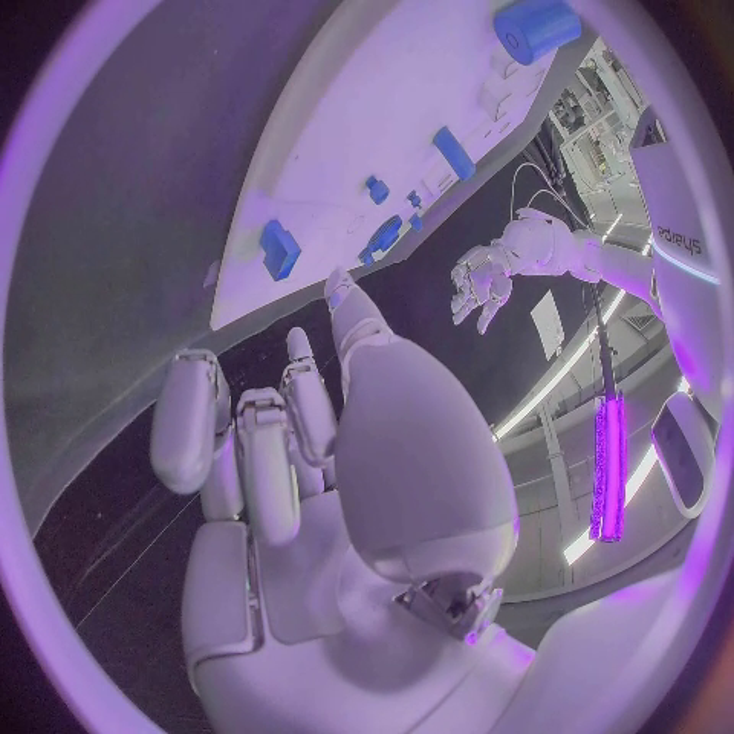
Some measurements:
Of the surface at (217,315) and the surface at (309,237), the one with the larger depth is the surface at (309,237).
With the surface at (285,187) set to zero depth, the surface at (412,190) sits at 152 millimeters.
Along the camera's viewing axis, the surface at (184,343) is 129 millimeters out.
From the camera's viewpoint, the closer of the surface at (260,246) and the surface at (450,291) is the surface at (260,246).
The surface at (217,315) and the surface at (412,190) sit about 251 millimeters from each other.
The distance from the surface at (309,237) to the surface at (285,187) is 86 millimeters.
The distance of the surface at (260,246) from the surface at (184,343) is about 91 millimeters.
